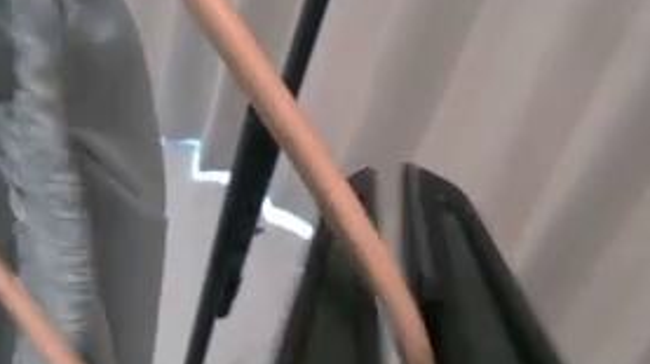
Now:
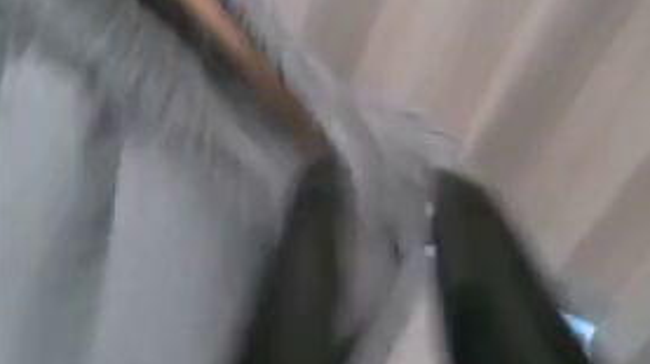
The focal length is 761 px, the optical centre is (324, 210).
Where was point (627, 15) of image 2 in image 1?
[649, 181]
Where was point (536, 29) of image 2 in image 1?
[561, 191]
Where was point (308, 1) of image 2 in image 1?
[342, 158]
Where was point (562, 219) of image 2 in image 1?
out of view
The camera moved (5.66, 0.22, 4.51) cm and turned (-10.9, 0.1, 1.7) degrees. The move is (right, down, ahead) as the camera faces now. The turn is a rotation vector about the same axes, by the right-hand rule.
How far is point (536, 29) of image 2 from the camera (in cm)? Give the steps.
Match in image 1: (561, 191)
Lens distortion: small
With the camera's turn undone = (561, 191) rotated by (10.9, -0.1, -1.7) degrees = (562, 36)
Shift in x = 562 - 536 = 26 px
Pixels from centre = 562 - 324 = 238 px
Depth = (focal length * move right - pixels from centre * move ahead) / shift = (761 * 5.66 - 238 * 4.51) / 26 = (4307.26 - 1073.38) / 26 = 3233.88 / 26 = 124.4 cm
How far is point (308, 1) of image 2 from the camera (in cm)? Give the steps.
Match in image 1: (342, 158)
Lens distortion: small
With the camera's turn undone = (342, 158) rotated by (10.9, -0.1, -1.7) degrees = (337, 8)
Shift in x = 337 - 308 = 29 px
Pixels from centre = 337 - 324 = 13 px
Depth = (focal length * move right - pixels from centre * move ahead) / shift = (761 * 5.66 - 13 * 4.51) / 29 = (4307.26 - 58.63) / 29 = 4248.63 / 29 = 146.5 cm
